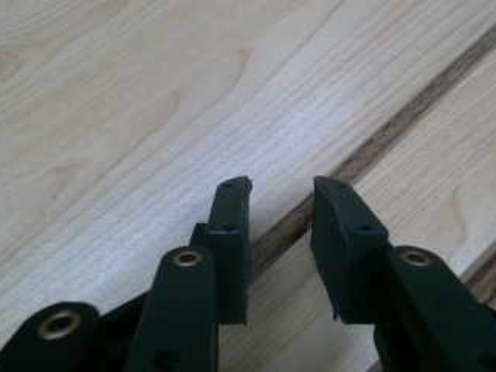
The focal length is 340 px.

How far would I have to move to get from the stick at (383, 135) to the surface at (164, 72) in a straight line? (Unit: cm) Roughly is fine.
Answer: The Euclidean distance from the stick at (383, 135) to the surface at (164, 72) measures 9 cm.
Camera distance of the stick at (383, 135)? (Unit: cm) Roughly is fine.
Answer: By my estimate, the stick at (383, 135) is 12 cm from the camera.
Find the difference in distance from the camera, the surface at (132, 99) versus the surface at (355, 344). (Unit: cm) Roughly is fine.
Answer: From the camera, the surface at (132, 99) is more distant than the surface at (355, 344) by 3 cm.
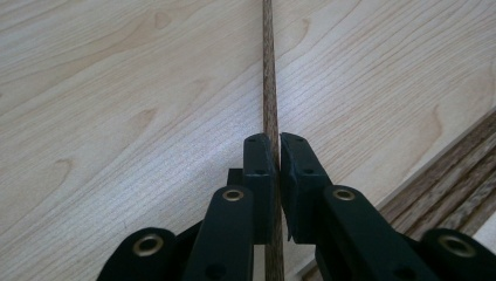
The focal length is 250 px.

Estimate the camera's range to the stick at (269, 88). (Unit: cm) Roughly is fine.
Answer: By my estimate, the stick at (269, 88) is 14 cm from the camera.
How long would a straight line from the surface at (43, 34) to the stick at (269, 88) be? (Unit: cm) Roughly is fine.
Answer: The surface at (43, 34) and the stick at (269, 88) sit about 15 cm from each other.
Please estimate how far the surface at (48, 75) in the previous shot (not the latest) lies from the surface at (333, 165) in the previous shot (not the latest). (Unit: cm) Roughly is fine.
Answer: A straight line from the surface at (48, 75) in the previous shot (not the latest) to the surface at (333, 165) in the previous shot (not the latest) would be 12 cm long.
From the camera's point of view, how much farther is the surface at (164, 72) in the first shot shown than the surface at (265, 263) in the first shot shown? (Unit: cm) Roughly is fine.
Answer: The extra depth of the surface at (164, 72) in the first shot shown over the surface at (265, 263) in the first shot shown is 3 cm.
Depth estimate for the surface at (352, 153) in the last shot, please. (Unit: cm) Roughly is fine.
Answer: Looking through the camera, the surface at (352, 153) in the last shot is about 14 cm away.
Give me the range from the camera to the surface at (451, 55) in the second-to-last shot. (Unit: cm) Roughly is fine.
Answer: From where the picture was taken, the surface at (451, 55) in the second-to-last shot is about 14 cm away.
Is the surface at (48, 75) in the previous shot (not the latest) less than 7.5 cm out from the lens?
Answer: Nope.
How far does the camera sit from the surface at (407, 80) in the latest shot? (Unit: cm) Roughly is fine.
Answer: The depth of the surface at (407, 80) in the latest shot is 15 cm.
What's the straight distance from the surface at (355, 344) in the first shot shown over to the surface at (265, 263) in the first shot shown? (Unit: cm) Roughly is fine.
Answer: The direct distance between the surface at (355, 344) in the first shot shown and the surface at (265, 263) in the first shot shown works out to 4 cm.
